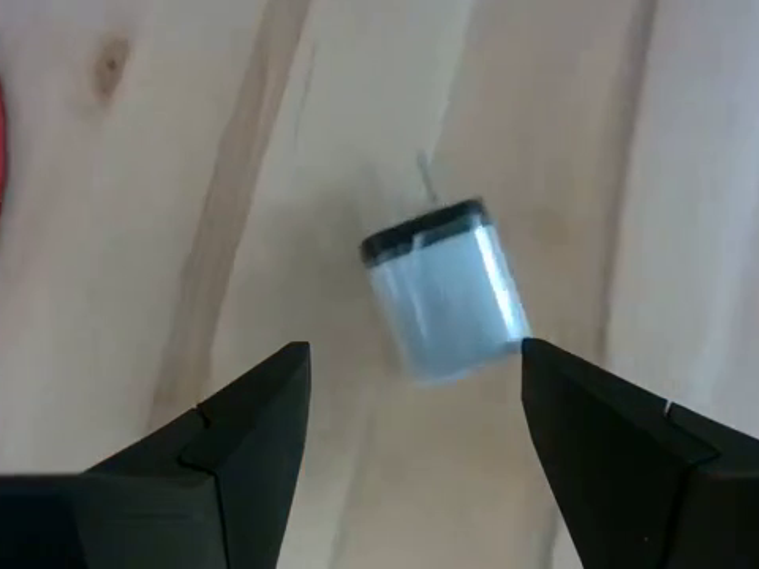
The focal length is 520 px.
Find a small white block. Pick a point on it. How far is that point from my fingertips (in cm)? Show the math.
Where the fingertips would meet: at (428, 369), depth ≈ 10.9 cm
Small white block: at (445, 301), depth ≈ 11.2 cm
Ahead = object depth - fingertip depth = 11.2 - 10.9 = 0.3 cm
Right of the fingertips ≈ 0.4 cm
Down from the fingertips ≈ -1.4 cm
Total distance = sqrt(ahead^2 + right^2 + down^2) = sqrt(0.3^2 + 0.4^2 + (-1.4)^2) = 1.5 cm
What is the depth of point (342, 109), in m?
0.14
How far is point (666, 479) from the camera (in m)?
0.06
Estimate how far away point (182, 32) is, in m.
0.14
